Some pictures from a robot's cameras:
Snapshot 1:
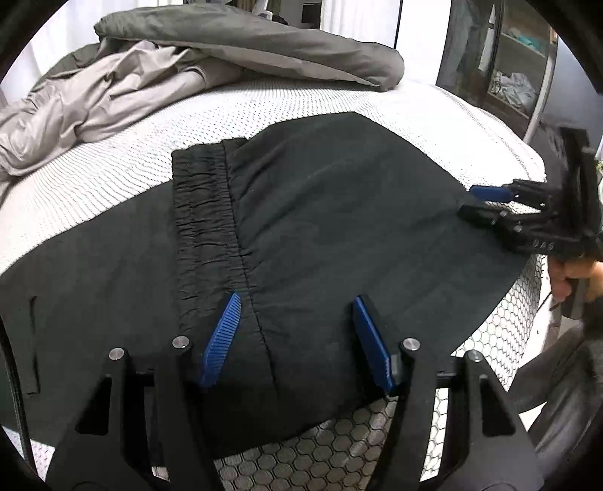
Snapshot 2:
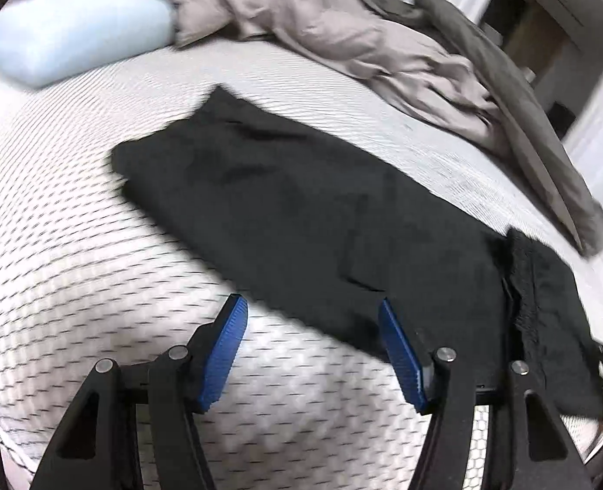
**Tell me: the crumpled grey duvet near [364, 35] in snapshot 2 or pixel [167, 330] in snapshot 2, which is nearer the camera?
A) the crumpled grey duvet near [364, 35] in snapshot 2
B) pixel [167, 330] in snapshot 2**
B) pixel [167, 330] in snapshot 2

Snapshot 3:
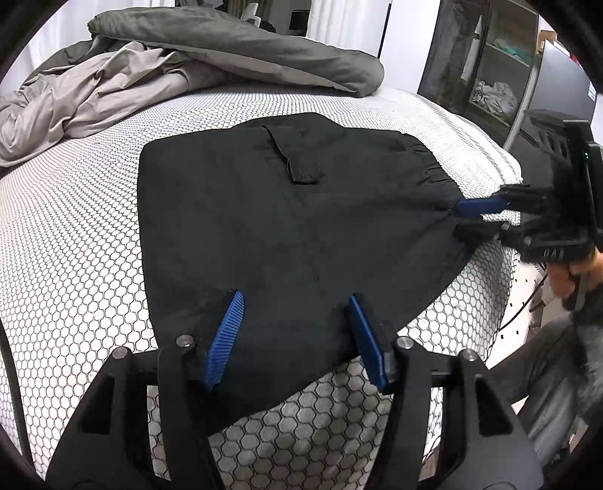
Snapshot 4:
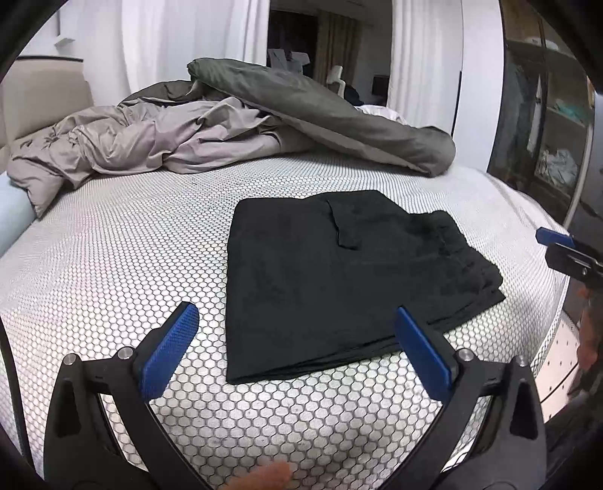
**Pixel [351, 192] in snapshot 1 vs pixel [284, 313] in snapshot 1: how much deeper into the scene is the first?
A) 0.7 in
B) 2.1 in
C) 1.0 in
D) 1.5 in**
B) 2.1 in

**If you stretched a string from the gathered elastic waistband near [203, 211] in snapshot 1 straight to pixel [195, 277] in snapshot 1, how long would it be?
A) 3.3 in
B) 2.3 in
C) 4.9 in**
B) 2.3 in

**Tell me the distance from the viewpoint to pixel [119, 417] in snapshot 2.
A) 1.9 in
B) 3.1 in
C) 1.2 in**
A) 1.9 in

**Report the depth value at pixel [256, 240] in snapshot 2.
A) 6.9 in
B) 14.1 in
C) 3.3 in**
A) 6.9 in

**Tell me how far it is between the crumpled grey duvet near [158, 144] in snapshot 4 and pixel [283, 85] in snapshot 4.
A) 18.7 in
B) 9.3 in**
A) 18.7 in

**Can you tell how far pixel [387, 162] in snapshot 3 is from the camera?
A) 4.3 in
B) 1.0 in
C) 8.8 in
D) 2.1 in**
C) 8.8 in

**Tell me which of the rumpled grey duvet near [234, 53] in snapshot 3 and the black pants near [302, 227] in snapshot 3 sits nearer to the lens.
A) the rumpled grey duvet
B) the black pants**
B) the black pants

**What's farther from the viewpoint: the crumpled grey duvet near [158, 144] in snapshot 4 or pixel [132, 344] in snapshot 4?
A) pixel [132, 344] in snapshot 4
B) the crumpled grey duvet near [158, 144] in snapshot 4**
B) the crumpled grey duvet near [158, 144] in snapshot 4

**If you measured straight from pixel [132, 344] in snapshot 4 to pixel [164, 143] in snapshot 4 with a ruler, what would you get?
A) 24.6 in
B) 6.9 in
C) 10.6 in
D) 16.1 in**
A) 24.6 in

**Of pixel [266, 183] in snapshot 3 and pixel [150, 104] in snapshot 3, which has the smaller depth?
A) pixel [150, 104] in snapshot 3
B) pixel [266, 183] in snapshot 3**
B) pixel [266, 183] in snapshot 3

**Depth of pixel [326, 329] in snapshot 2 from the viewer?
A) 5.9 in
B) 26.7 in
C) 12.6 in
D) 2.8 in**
A) 5.9 in

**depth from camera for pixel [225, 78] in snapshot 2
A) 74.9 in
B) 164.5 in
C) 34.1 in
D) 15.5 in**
D) 15.5 in

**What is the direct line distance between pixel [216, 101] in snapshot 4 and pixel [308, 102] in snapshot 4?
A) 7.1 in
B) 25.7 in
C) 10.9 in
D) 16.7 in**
D) 16.7 in

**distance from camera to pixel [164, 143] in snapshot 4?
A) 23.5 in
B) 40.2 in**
A) 23.5 in

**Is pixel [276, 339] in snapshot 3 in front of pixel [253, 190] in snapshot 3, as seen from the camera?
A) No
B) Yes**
B) Yes

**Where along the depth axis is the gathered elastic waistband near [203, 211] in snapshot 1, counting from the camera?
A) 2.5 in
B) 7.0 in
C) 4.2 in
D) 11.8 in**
B) 7.0 in

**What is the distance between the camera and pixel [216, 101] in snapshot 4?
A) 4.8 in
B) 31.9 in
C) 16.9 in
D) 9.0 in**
B) 31.9 in

